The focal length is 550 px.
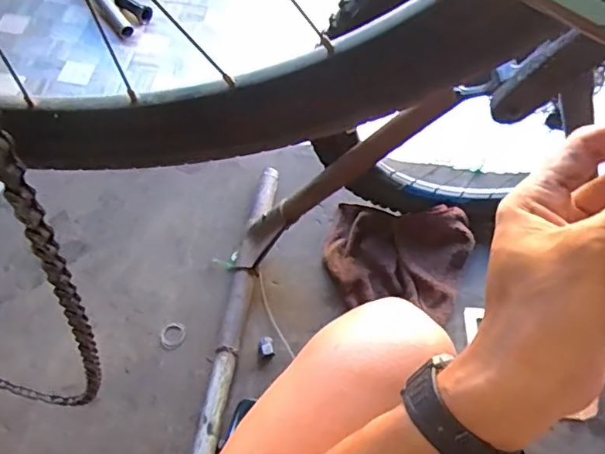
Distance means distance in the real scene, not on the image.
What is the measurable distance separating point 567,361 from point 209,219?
89.6cm

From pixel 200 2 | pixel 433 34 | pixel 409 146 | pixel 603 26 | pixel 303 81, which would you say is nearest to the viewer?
pixel 603 26

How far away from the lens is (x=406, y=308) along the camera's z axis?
1.526ft

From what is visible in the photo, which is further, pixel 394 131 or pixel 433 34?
pixel 394 131

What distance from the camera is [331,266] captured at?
1.008 m

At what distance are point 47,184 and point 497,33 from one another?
98.3cm

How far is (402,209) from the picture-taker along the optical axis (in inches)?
41.72

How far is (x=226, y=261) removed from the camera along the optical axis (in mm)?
1041

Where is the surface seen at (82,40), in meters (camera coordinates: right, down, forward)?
(-0.520, -0.441, 1.316)

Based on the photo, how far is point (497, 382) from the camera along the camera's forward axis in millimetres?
246

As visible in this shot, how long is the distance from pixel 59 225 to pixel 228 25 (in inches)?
33.81

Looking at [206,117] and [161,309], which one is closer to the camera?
[206,117]

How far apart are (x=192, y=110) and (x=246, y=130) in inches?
1.29

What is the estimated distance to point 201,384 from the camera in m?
0.906

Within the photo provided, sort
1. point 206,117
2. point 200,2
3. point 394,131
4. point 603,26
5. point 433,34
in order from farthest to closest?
point 200,2
point 394,131
point 206,117
point 433,34
point 603,26

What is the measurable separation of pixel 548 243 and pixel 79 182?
3.266ft

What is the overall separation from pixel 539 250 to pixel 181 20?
4.546 ft

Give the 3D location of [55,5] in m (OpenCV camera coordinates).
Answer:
(-0.608, -0.547, 1.373)

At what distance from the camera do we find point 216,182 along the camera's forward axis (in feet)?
3.682

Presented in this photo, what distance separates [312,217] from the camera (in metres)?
1.083

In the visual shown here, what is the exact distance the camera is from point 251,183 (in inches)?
43.97

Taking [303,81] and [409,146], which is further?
[409,146]

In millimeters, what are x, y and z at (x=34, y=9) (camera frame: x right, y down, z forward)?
(-671, -545, 1399)
